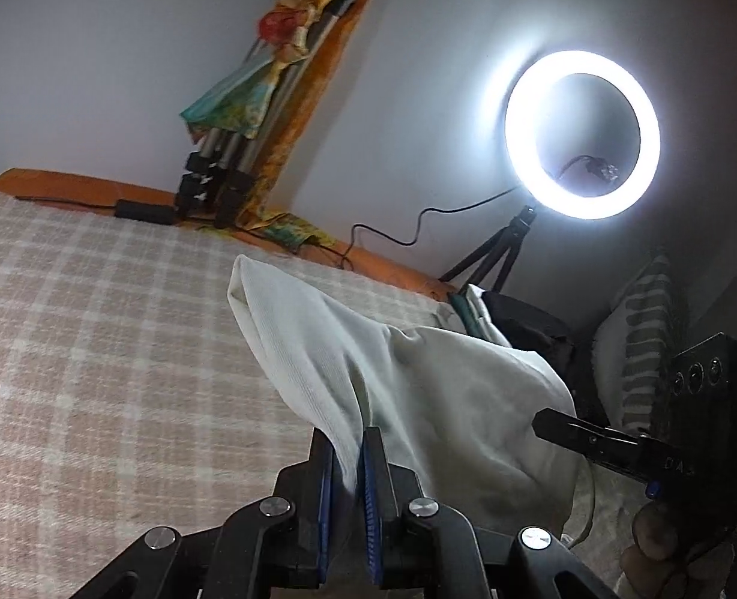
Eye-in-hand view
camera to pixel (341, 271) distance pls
0.459 m.

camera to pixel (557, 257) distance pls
0.700 m.

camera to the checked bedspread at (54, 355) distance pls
0.181 m.

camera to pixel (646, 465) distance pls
0.135 m.

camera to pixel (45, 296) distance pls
0.205 m.

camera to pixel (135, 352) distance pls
0.223 m.

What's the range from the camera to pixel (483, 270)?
0.540 m.

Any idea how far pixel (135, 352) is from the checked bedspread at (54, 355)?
0.063 m.

